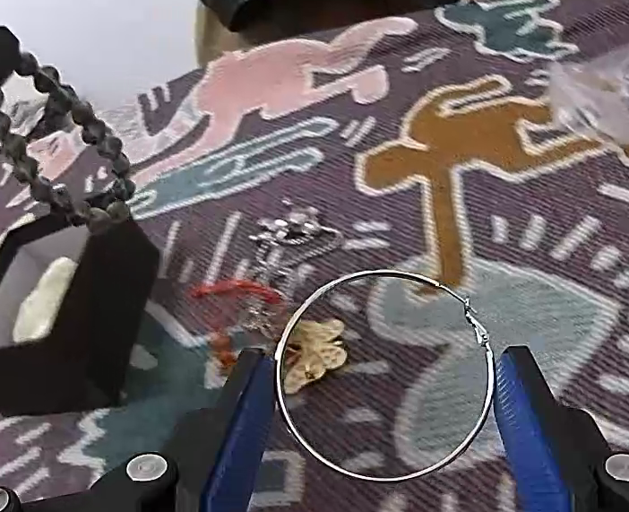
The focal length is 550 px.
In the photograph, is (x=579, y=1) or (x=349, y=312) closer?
(x=349, y=312)

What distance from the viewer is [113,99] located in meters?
1.912

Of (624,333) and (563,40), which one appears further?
(563,40)

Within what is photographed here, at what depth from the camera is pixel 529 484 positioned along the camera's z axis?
8.4 centimetres

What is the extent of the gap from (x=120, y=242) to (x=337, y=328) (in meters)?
0.142

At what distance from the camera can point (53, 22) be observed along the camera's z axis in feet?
5.566

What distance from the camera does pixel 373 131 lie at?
1.213 ft

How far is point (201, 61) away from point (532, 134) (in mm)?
517

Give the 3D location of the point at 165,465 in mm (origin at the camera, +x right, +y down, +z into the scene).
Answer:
(-24, 33, 80)

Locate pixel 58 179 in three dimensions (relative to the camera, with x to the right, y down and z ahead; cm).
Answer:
(-27.1, -7.5, 53.5)

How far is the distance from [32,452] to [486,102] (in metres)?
0.359

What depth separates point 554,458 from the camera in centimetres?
7.8

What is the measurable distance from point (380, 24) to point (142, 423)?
37.5 centimetres

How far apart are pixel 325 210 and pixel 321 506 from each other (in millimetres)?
179

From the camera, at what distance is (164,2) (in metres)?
1.654

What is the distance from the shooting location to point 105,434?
26.6 cm

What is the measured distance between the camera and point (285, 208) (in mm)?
345

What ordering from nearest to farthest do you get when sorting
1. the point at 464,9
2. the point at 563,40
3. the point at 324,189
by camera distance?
the point at 324,189 → the point at 563,40 → the point at 464,9

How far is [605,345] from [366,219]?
0.153m

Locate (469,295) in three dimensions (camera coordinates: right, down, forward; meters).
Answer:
(0.070, 0.018, 0.244)

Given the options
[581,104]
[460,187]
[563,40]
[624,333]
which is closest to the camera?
[624,333]

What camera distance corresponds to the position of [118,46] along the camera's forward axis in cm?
176.4

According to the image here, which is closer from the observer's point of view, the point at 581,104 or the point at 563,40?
the point at 581,104
